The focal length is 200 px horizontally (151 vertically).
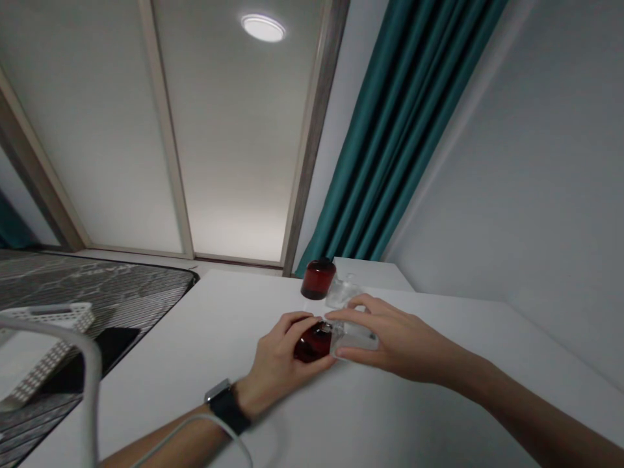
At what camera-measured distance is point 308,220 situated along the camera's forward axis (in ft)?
4.305

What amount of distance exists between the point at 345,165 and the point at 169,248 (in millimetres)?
1699

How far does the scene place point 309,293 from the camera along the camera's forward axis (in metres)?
0.533

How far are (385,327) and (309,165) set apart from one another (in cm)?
112.1

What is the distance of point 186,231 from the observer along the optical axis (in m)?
1.635

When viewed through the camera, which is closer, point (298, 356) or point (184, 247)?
point (298, 356)

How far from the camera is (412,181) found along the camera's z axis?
1.055m

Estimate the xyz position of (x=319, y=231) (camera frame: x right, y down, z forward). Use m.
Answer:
(0.045, -0.017, 1.290)

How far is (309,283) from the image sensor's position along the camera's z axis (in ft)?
1.658

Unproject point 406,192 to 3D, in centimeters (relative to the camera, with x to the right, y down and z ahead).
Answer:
(49.8, -28.7, 108.5)

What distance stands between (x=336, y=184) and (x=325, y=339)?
3.224 feet

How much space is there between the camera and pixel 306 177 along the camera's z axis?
3.911ft

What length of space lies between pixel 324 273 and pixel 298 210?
35.30 inches

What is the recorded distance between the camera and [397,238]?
1423 millimetres

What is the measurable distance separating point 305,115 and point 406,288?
1.399m

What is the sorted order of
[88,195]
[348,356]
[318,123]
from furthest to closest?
[88,195] → [318,123] → [348,356]

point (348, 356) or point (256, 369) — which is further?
point (256, 369)

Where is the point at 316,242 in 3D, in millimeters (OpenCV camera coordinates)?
(27, 75, 1350)

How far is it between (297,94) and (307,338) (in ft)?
4.588

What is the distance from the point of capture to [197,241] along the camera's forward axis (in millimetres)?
1699

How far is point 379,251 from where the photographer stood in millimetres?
1342

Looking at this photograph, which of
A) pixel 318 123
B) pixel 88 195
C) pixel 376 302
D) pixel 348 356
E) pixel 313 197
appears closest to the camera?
pixel 348 356
